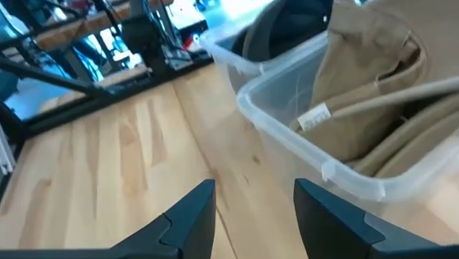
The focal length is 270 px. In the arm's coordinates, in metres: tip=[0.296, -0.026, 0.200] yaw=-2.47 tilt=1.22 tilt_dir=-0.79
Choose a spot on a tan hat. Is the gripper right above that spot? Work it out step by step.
Tan hat: pixel (368, 91)
Spot straight below the gripper: below the picture
Offset right in the picture ≈ 0.094 m
Offset up in the picture ≈ 0.144 m
Picture right, in the arm's axes = (cos(yaw), sin(yaw)) = (cos(-2.47), sin(-2.47)) = (-0.783, -0.622)
Picture up, in the arm's axes = (-sin(yaw), cos(yaw)) = (0.622, -0.783)
Move = offset right * picture right + offset up * picture up = 0.094 * (-0.783, -0.622) + 0.144 * (0.622, -0.783) = (0.016, -0.171) m
New position = tip + move = (0.296, -0.026) + (0.016, -0.171) = (0.312, -0.197) m
Distance to move = sqrt(0.016^2 + (-0.171)^2) = 0.172 m
Lined up (within 0.02 m)? 0.172 >= 0.02, so no
